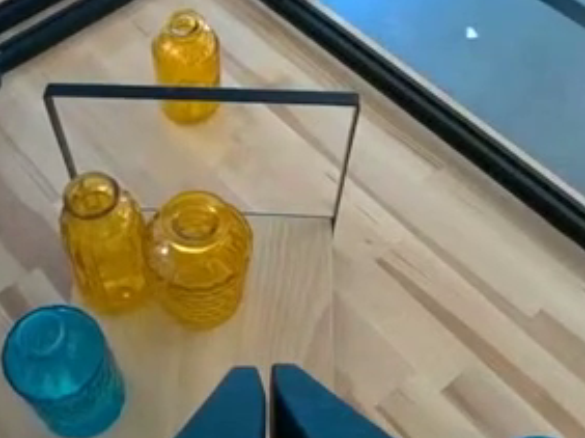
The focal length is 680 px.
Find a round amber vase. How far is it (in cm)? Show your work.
Location: (100, 208)
Edge pixels: (66, 245), (142, 239)
Apparent size = √((142 − 66)² + (245 − 239)²) = 76 px
Actual size ≈ 5.0 cm
Depth = focal length × actual size / apparent size = 680 × 5.0 / 76 = 44.7 cm
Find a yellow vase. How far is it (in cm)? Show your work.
Location: (198, 235)
Edge pixels: (146, 249), (247, 269)
Apparent size = √((247 − 146)² + (269 − 249)²) = 103 px
Actual size ≈ 6.9 cm
Depth = focal length × actual size / apparent size = 680 × 6.9 / 103 = 45.6 cm
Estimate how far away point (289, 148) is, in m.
0.628
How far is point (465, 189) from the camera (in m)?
0.594
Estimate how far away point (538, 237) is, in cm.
56.8
